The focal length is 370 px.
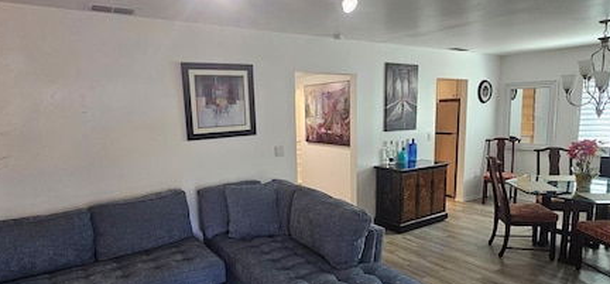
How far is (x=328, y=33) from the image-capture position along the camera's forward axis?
3981mm

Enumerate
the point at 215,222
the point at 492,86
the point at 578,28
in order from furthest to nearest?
the point at 492,86, the point at 578,28, the point at 215,222

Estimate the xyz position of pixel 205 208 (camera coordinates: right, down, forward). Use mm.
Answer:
(-878, 592, 3288)

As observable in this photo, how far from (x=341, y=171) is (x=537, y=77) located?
344 cm

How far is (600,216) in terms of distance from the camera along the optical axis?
12.9ft

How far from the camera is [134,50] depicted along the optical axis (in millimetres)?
3144

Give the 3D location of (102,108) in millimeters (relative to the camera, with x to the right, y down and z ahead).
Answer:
(-1622, -265, 3037)

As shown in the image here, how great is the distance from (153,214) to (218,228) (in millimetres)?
568

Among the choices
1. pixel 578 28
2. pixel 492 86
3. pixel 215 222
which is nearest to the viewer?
pixel 215 222

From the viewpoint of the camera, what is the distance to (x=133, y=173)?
126 inches

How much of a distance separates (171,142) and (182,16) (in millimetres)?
1066

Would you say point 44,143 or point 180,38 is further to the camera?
point 180,38

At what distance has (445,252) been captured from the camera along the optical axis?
13.0 ft

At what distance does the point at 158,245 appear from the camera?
2.94 metres

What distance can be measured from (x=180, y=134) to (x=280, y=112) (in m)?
1.07

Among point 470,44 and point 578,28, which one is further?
point 470,44

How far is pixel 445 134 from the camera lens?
6.22 meters

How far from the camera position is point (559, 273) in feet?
11.1

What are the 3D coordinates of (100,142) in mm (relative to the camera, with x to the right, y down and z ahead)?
(-1648, 6, 3048)

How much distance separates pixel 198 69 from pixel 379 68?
2.33 meters

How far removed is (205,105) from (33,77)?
1.29m

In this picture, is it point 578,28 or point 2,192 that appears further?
point 578,28

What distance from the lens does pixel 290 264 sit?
2.60 m
